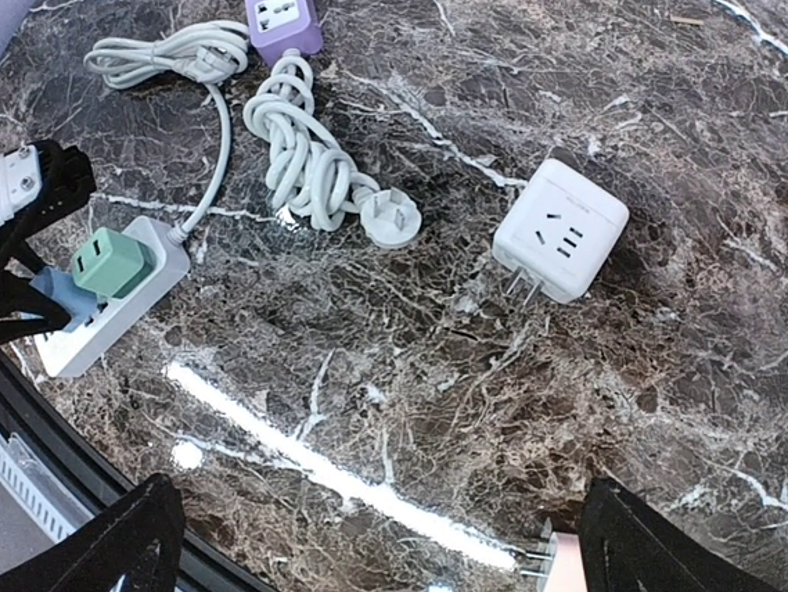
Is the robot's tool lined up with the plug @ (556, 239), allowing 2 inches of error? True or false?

False

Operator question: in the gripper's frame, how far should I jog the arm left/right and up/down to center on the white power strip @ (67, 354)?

Left: 9.8 inches, then down: 4.3 inches

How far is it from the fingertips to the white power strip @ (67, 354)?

13.1 inches

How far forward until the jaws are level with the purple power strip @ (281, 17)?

12.2 inches

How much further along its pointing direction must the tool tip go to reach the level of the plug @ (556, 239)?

6.1 inches

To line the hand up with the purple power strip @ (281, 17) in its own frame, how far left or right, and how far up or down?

Left: 3.1 inches, then up: 4.8 inches

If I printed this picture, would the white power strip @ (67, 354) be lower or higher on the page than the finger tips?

Higher

